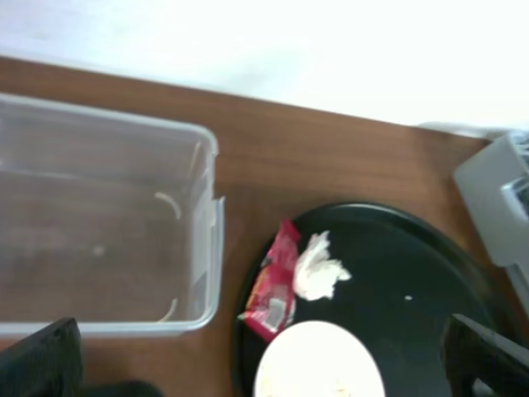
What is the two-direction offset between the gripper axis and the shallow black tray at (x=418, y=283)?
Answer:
0.19 meters right and 0.22 meters down.
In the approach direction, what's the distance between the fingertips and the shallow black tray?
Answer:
Around 0.30 meters.
